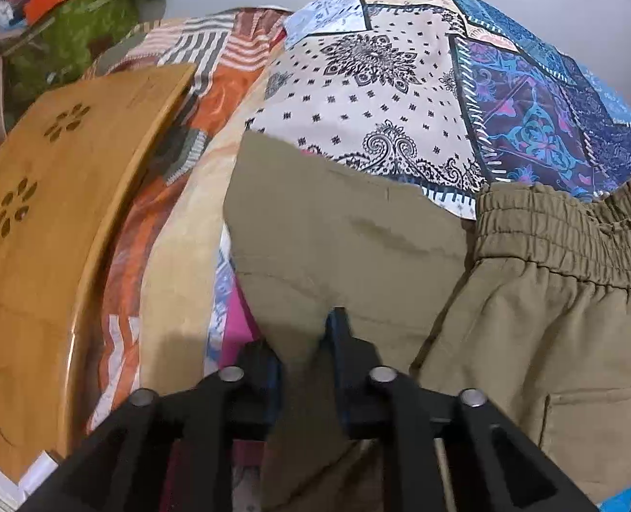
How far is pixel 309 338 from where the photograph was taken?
107mm

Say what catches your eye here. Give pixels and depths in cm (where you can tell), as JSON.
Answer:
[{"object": "elastic waistband", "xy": [585, 232]}, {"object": "wooden lap tray", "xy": [31, 261]}, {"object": "patchwork bedspread", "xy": [402, 76], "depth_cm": 22.5}]

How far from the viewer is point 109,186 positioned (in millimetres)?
202

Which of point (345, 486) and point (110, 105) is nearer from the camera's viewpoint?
point (345, 486)

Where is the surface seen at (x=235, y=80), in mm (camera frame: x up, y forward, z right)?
(274, 395, -124)

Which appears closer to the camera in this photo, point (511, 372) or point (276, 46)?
point (511, 372)

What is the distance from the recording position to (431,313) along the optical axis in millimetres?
130

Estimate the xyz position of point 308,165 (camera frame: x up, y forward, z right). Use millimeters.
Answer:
(44, 139, -3)

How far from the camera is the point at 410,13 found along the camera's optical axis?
0.815ft

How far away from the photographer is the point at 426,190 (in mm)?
204

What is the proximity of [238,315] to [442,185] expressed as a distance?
0.17 m

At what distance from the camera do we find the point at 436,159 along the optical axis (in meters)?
0.21

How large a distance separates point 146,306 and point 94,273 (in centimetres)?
8.4

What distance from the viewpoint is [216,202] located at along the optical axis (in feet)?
0.57

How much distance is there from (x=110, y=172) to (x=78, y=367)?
16.6cm

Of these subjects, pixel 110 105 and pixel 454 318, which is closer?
pixel 454 318

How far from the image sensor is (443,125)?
22.5 centimetres

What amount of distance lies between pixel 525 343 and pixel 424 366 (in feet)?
0.17
